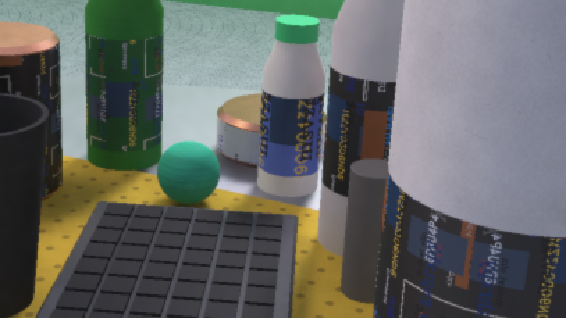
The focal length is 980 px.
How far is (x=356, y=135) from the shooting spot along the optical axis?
1.883ft

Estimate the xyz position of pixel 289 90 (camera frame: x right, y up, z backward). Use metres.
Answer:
(0.005, 0.046, -0.657)

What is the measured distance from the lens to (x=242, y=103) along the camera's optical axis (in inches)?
30.03

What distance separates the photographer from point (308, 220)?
0.651m

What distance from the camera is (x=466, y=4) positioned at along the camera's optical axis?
10.70 inches

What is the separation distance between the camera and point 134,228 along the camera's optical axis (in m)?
0.586

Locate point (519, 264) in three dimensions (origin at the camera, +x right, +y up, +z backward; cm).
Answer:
(6.9, -3.1, -28.8)

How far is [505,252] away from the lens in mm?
287

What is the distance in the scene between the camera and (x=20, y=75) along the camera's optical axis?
23.94 inches

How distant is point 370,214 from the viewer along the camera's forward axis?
533 millimetres

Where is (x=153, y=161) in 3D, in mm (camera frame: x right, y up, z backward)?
(-96, -2, -723)

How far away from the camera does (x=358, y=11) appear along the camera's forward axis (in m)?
0.556
